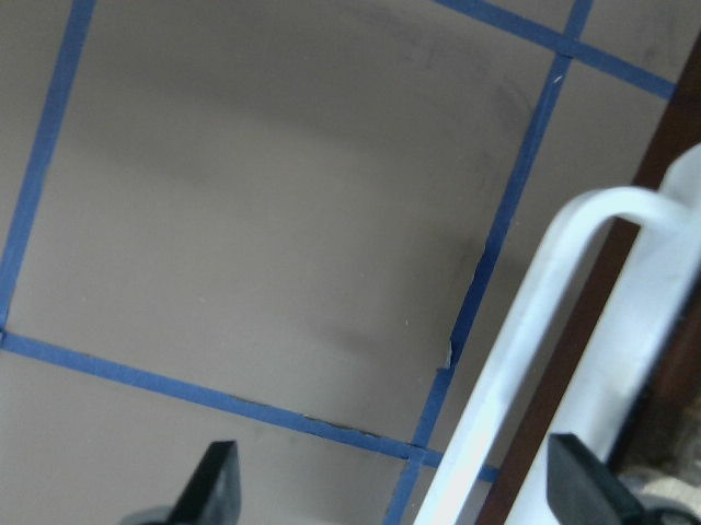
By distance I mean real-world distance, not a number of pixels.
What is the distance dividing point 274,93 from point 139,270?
0.380ft

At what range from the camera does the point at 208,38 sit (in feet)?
0.830

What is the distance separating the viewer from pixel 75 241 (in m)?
0.259

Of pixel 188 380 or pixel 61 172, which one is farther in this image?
pixel 188 380

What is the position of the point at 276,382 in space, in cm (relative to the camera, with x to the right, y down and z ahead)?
(-4.5, 6.9, 28.2)

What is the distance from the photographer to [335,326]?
0.281 meters

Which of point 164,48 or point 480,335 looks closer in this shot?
point 164,48

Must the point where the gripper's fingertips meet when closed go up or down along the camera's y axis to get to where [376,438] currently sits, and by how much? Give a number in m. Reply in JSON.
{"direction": "down", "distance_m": 0.044}

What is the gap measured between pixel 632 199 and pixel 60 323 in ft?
0.879

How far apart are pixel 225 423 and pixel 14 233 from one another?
147mm

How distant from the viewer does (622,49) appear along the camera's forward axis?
0.908 ft

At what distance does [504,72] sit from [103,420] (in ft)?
0.941

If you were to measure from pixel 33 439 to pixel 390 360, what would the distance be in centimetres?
19.8

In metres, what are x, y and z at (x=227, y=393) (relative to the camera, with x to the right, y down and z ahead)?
(-0.071, 0.074, 0.280)

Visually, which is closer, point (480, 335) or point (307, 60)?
point (307, 60)

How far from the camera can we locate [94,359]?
0.882 feet

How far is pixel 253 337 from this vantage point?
0.277m

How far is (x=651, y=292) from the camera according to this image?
155 mm

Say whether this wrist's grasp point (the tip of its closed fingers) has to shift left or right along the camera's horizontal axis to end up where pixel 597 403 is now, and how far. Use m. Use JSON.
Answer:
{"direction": "right", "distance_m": 0.066}

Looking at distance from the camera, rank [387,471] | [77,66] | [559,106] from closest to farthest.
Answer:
[77,66] → [559,106] → [387,471]

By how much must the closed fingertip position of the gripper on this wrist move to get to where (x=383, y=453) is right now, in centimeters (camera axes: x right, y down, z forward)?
(0.5, 5.3, 13.6)

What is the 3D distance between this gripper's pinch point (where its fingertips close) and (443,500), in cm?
3.0

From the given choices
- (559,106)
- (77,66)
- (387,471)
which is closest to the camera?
(77,66)

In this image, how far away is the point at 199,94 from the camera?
256mm

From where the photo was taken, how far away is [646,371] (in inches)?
6.02

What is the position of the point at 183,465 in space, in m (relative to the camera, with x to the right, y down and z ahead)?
(-0.097, 0.115, 0.283)

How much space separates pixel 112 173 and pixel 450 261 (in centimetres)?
18.4
